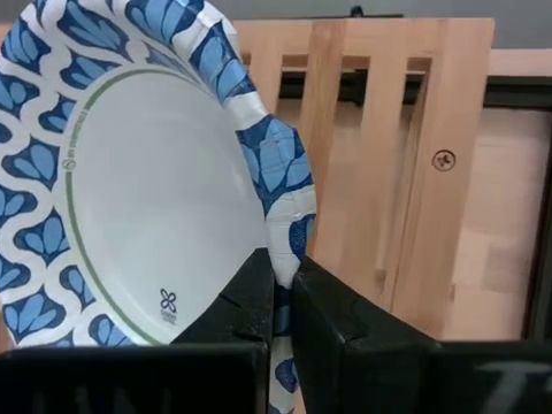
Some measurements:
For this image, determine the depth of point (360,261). Depth: 16.7 centimetres.
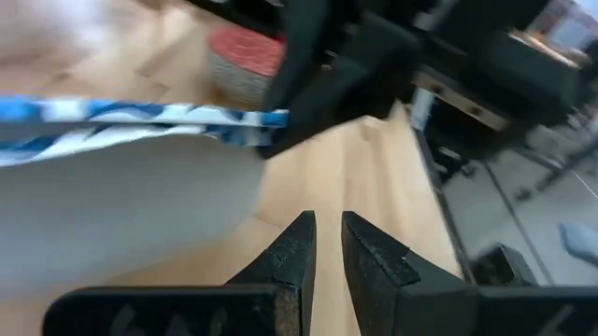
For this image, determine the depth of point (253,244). Depth: 24.2 centimetres.
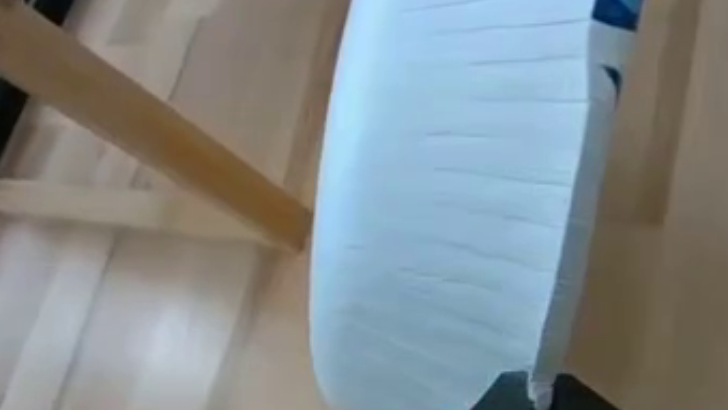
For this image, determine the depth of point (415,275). Depth: 11.6 centimetres.
